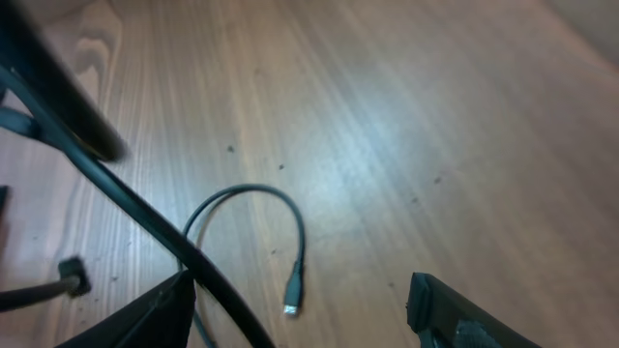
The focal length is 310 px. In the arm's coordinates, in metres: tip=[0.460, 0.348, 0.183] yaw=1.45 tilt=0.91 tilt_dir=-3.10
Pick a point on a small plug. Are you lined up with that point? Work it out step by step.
Small plug: at (293, 298)
Going straight down, the gripper lands at: (352, 314)
Error right in the image ≈ -0.051 m
Error up in the image ≈ 0.014 m
Image right, in the arm's axes = (cos(yaw), sin(yaw)) = (cos(1.45), sin(1.45)) = (0.121, 0.993)
Image up, in the arm's axes = (-sin(yaw), cos(yaw)) = (-0.993, 0.121)
Move = error right × image right + error up × image up = -0.051 × (0.121, 0.993) + 0.014 × (-0.993, 0.121) = (-0.020, -0.049) m
Goal = tip + move = (0.460, 0.348) + (-0.020, -0.049) = (0.440, 0.299) m
Length of the move = √((-0.020)² + (-0.049)²) = 0.053 m
Lined up (within 0.02 m)? 0.053 ≥ 0.02, so no
